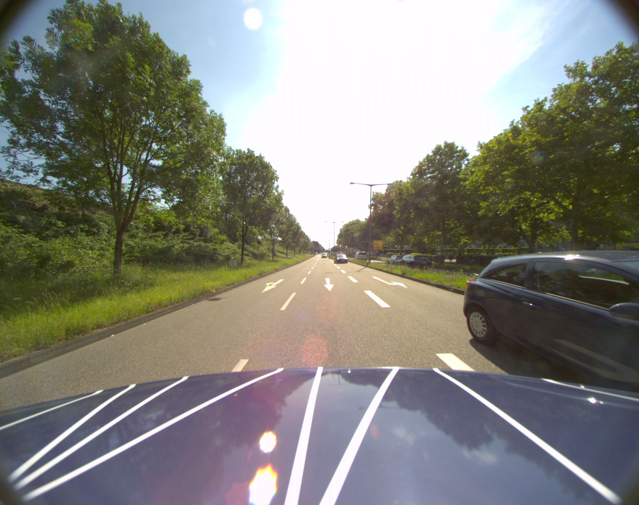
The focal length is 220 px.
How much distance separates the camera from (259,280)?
15118 mm

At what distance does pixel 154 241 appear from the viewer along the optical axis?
753 inches

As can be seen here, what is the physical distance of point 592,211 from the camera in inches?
960

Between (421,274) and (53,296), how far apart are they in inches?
587

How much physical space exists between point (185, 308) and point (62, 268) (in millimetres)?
7662

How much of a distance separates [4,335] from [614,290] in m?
8.17

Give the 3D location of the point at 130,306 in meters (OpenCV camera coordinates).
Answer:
(-5.00, 1.34, 5.88)

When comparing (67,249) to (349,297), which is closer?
(349,297)

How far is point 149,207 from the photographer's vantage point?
12618mm

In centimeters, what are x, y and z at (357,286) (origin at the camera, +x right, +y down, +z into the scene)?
(182, 159, 1120)

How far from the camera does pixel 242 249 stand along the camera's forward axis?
1141 inches

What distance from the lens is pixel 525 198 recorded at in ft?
55.4

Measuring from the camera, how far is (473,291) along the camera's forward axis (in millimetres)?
3813

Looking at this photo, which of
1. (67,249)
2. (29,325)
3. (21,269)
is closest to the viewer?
(29,325)

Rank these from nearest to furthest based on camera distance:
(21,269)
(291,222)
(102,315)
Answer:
(102,315)
(21,269)
(291,222)

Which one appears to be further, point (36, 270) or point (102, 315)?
point (36, 270)

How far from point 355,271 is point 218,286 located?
500 inches

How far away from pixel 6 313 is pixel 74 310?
1146 millimetres

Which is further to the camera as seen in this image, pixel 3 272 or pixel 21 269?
pixel 21 269

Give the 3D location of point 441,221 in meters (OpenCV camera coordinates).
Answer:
(14.57, -4.08, 26.99)

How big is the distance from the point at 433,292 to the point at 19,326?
11.3 m

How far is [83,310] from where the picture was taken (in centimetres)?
562

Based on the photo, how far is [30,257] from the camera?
9.22 m
